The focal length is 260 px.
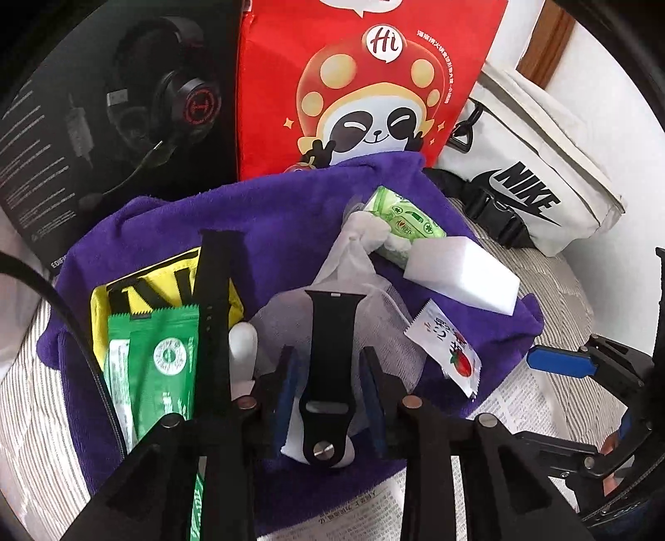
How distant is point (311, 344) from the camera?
0.12 m

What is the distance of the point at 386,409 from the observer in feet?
0.25

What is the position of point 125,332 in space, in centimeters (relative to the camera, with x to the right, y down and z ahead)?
(-9.4, 2.0, 8.9)

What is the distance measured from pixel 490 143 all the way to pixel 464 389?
26.6cm

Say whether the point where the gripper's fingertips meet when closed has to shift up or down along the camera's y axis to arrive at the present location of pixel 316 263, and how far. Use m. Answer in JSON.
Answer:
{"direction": "up", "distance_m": 0.053}

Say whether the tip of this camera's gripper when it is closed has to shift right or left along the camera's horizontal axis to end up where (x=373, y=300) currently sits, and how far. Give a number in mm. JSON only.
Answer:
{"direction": "right", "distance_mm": 24}

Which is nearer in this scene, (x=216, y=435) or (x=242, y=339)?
(x=216, y=435)

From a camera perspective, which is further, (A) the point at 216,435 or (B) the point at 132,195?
(B) the point at 132,195

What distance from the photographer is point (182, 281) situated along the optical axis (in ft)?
0.46

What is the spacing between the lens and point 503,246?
0.855ft

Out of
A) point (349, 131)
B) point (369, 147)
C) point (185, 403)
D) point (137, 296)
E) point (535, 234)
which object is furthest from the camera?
point (535, 234)

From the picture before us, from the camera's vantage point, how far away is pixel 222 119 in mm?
135

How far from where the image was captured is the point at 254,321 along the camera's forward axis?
13.0 centimetres

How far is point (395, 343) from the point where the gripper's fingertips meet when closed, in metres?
0.04

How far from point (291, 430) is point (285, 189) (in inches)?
6.39

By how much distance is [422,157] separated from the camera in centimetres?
22.5

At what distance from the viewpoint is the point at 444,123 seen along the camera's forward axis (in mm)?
211

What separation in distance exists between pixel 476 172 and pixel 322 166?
19.3cm

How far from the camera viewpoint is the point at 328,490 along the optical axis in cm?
10.4

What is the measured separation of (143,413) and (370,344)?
0.369 ft

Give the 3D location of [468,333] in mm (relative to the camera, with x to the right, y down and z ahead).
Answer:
(109, 35, 174)

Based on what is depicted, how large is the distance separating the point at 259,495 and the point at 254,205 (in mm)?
189

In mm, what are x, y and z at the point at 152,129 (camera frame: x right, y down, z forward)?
(-113, -102, 111)

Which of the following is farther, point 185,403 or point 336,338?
point 336,338

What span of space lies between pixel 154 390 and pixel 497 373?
0.640 feet

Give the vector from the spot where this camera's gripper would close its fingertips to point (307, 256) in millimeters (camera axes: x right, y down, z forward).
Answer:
(-15, -58, 54)

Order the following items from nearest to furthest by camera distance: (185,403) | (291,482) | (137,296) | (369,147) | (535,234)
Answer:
(185,403) < (291,482) < (137,296) < (369,147) < (535,234)
